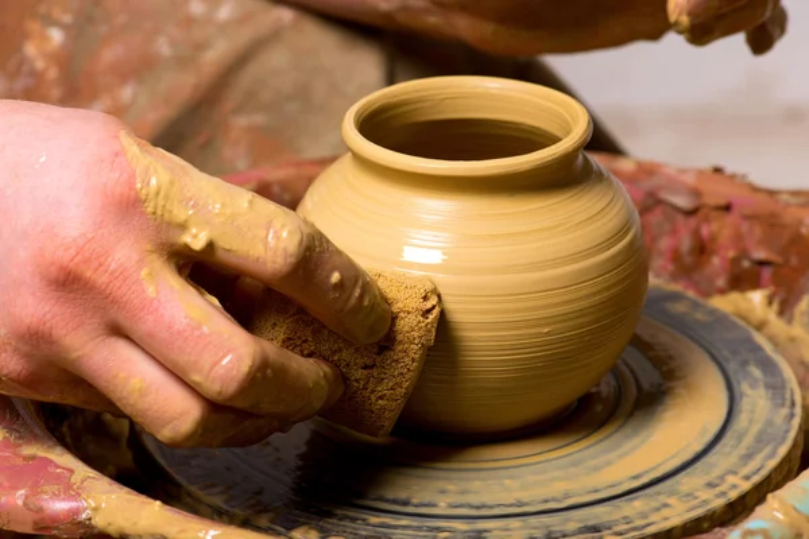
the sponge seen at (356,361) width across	0.053 m.
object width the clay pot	0.109 m.
